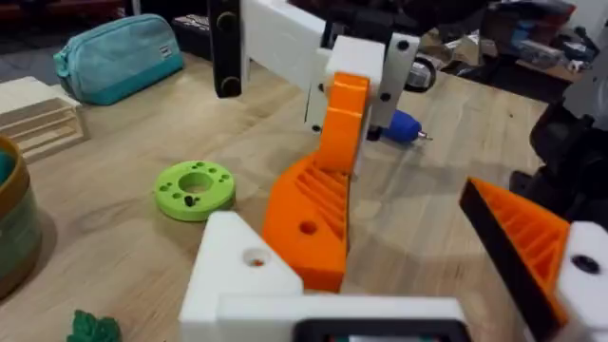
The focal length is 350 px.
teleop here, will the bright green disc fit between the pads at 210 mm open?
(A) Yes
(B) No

(A) Yes

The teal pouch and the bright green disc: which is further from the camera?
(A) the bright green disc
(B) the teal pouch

(B) the teal pouch

